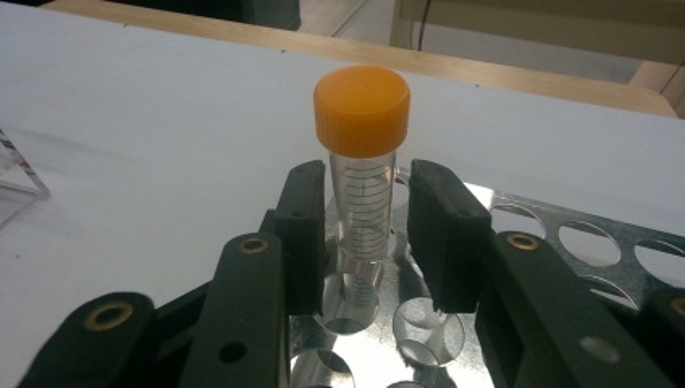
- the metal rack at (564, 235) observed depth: 21.2 cm
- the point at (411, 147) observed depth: 26.6 cm
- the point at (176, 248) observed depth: 19.6 cm
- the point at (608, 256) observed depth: 19.9 cm
